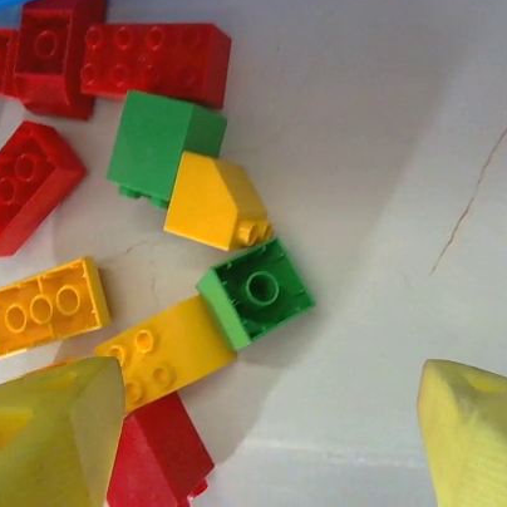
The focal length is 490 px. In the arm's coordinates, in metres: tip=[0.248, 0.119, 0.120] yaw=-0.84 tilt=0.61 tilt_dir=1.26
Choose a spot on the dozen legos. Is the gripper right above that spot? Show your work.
Dozen legos: pixel (173, 144)
Going straight down, the gripper lands at: (361, 303)
Error right in the picture: about -0.067 m
Error up in the picture: about 0.061 m
Picture right, in the arm's axes = (cos(yaw), sin(yaw)) = (cos(-0.84), sin(-0.84)) = (0.667, -0.745)
Picture up, in the arm's axes = (-sin(yaw), cos(yaw)) = (0.745, 0.667)
Move = error right * picture right + error up * picture up = -0.067 * (0.667, -0.745) + 0.061 * (0.745, 0.667) = (0.001, 0.091) m
Goal = tip + move = (0.248, 0.119) + (0.001, 0.091) = (0.249, 0.210) m
Length of the move = sqrt(0.001^2 + 0.091^2) = 0.091 m
Lined up (within 0.02 m)? 0.091 >= 0.02, so no
